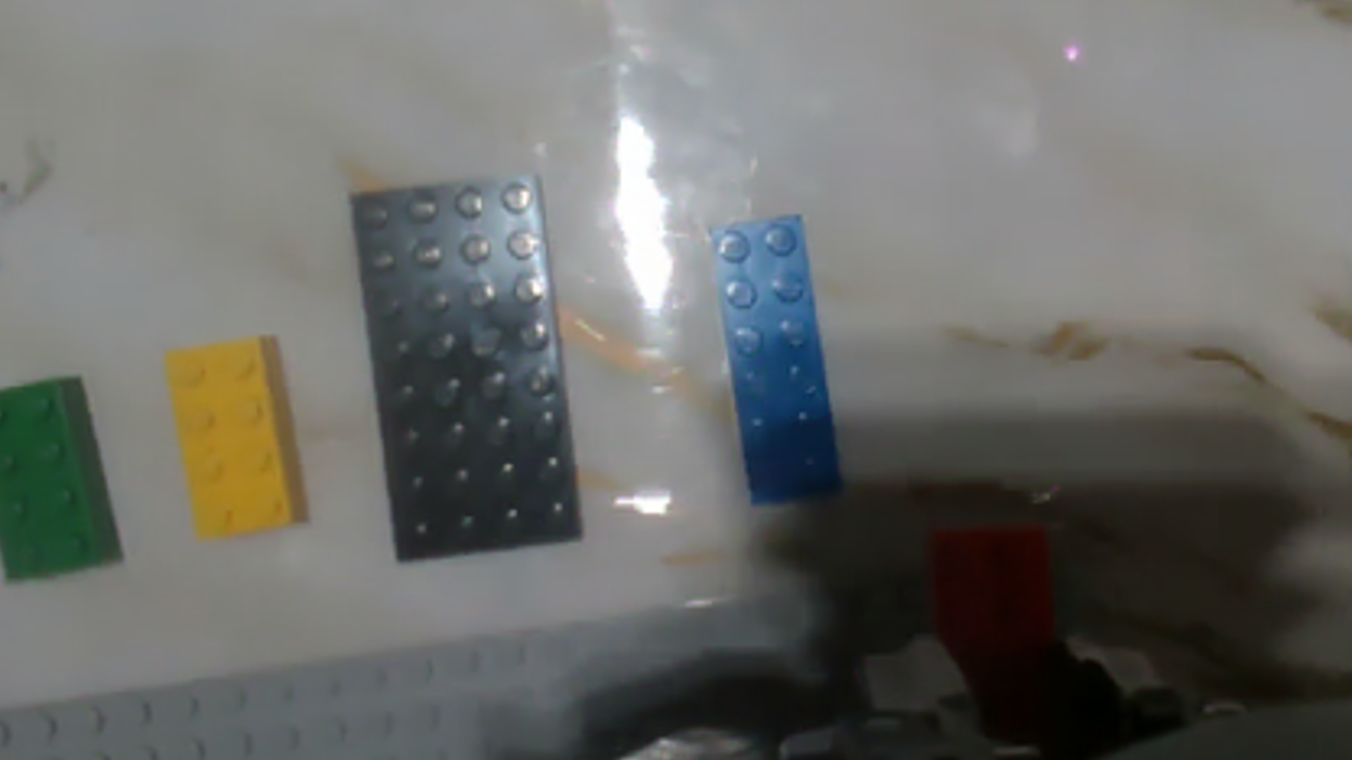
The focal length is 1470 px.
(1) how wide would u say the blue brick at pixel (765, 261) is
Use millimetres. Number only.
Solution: 16
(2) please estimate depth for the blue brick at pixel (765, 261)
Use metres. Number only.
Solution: 0.253
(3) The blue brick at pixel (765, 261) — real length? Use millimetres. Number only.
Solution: 48
